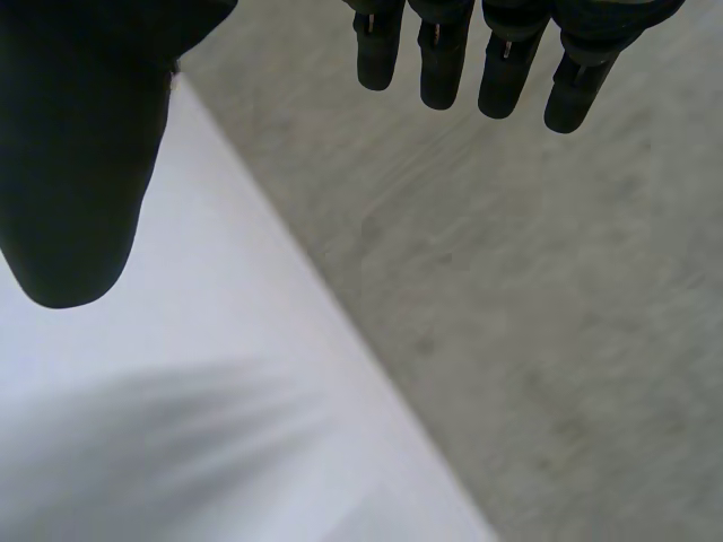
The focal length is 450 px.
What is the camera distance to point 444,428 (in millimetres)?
594

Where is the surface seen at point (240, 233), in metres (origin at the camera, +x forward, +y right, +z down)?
(0.544, -0.144, -0.042)

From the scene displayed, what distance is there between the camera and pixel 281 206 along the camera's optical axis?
727 mm

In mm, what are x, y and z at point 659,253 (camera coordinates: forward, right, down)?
(524, 358, -16)

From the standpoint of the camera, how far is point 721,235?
503mm

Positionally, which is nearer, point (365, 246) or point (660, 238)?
point (660, 238)

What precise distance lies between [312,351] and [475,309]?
23.8 cm

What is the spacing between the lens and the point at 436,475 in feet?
1.750

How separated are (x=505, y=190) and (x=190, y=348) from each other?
0.453 m

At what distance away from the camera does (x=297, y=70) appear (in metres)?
0.744

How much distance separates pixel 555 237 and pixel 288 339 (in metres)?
0.360

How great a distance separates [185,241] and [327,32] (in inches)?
19.28

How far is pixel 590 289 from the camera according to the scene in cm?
54.7

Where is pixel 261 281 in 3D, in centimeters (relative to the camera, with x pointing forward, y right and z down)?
(50.2, -10.8, 1.6)

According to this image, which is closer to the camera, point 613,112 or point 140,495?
point 140,495

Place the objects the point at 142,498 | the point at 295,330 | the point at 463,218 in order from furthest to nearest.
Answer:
the point at 463,218
the point at 295,330
the point at 142,498

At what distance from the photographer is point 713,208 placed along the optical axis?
509 millimetres

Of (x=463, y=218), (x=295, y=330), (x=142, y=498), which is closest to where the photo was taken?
(x=142, y=498)

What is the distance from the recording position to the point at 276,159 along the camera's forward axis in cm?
74.1

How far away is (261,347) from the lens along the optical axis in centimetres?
40.4

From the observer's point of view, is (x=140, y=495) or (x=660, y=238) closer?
(x=140, y=495)

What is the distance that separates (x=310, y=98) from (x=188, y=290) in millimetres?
470

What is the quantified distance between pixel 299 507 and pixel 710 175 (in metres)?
0.567
